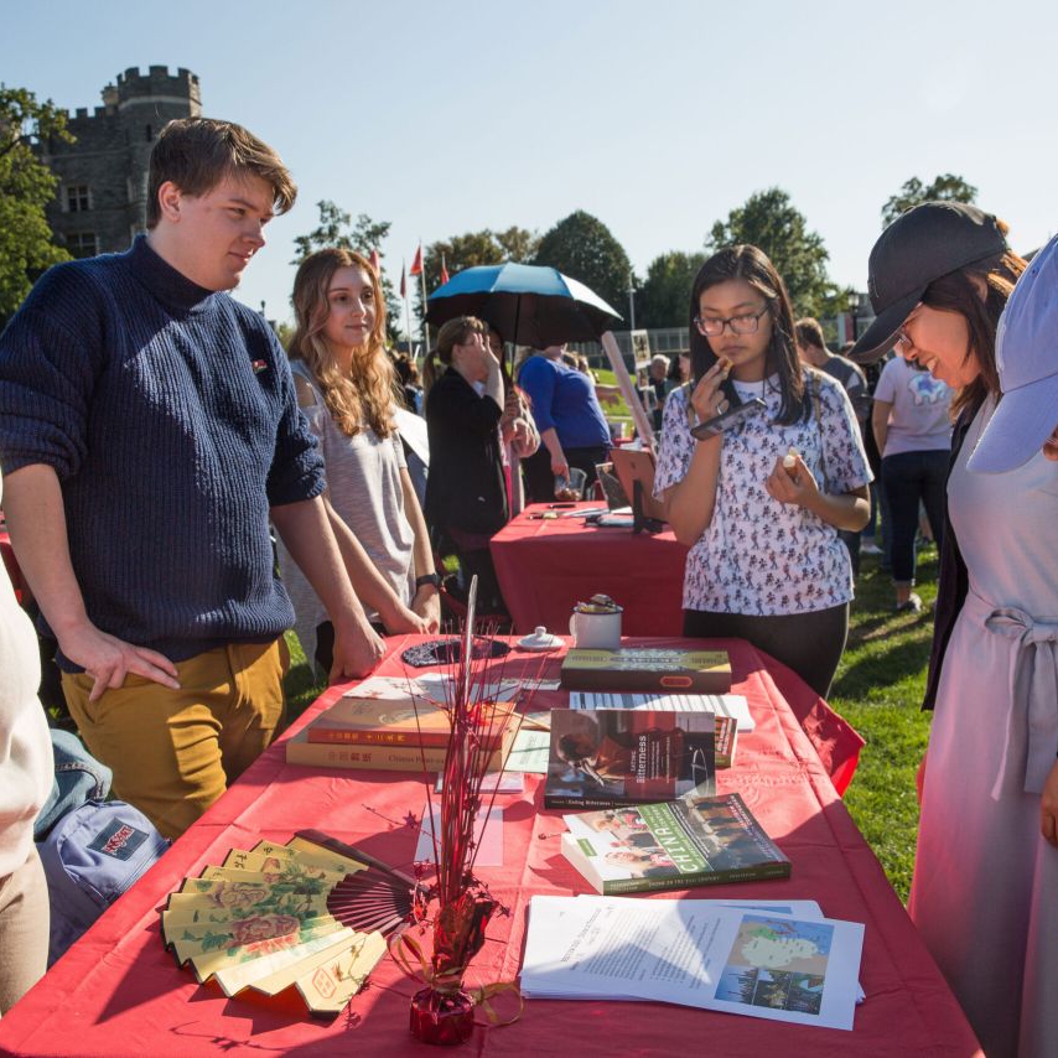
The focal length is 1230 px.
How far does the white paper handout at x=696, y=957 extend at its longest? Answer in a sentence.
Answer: Tip to tip, the white paper handout at x=696, y=957 measures about 0.28 m.
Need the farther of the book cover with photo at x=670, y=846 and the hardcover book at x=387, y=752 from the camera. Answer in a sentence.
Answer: Between the book cover with photo at x=670, y=846 and the hardcover book at x=387, y=752, the one lying at greater depth is the hardcover book.
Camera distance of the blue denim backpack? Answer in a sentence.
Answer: Looking through the camera, the blue denim backpack is about 1.28 m away.
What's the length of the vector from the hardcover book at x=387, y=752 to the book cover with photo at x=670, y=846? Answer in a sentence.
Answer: The distance separating the hardcover book at x=387, y=752 and the book cover with photo at x=670, y=846 is roughly 0.39 m.
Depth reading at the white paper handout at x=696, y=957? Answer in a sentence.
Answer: The depth of the white paper handout at x=696, y=957 is 1.04 m.
